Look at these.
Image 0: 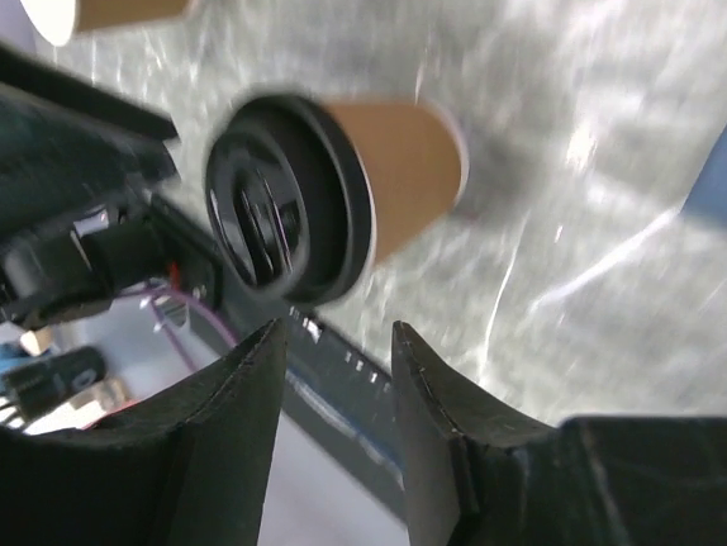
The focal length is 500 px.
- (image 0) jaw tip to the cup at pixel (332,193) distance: 0.048 metres
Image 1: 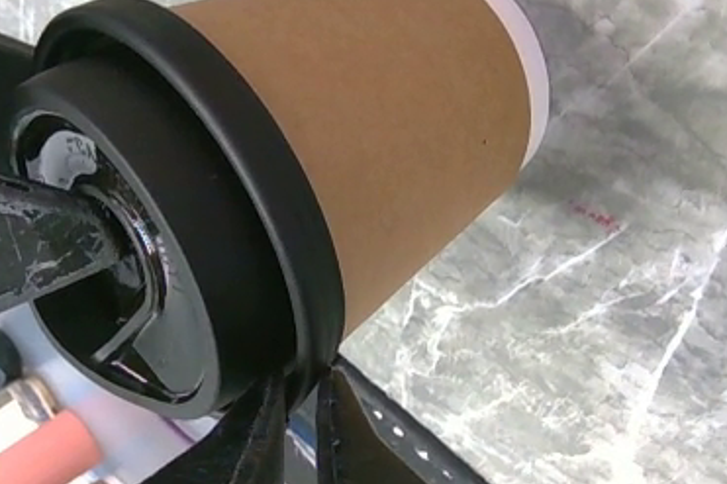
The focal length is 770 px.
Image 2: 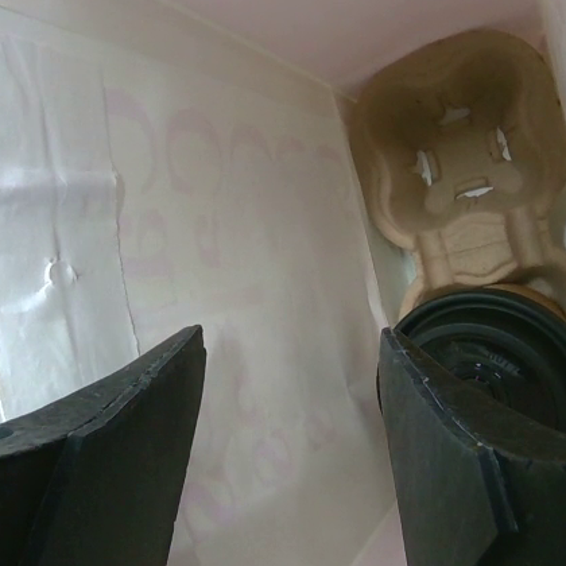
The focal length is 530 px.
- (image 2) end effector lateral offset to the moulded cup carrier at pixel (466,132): right 0.093 metres
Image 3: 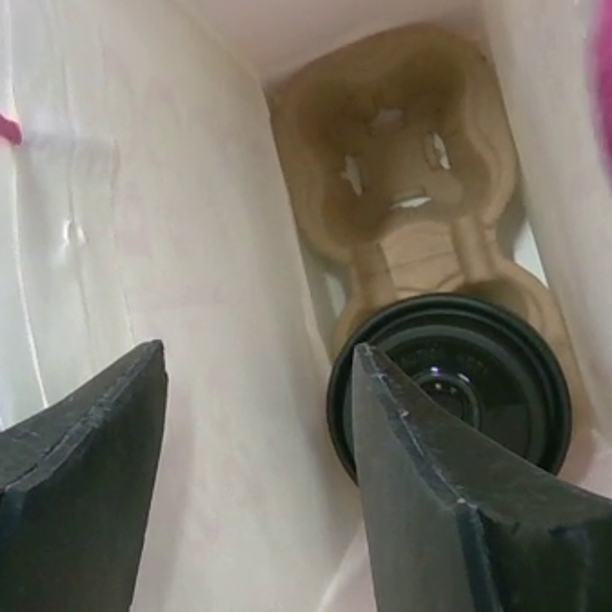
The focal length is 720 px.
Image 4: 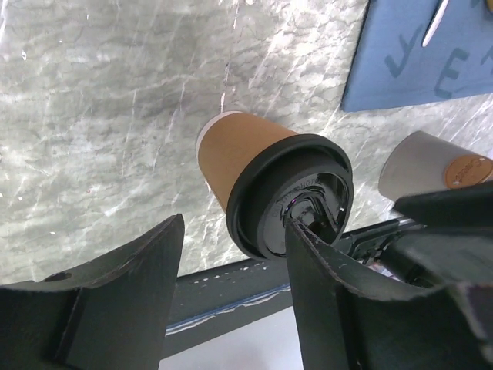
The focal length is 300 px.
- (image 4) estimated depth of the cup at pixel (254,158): 0.169 metres
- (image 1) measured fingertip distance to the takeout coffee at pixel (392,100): 0.057 metres
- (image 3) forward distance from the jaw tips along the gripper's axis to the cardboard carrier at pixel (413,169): 0.195 metres
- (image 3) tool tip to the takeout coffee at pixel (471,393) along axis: 0.046 metres
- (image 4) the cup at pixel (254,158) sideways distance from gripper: right 0.010 metres
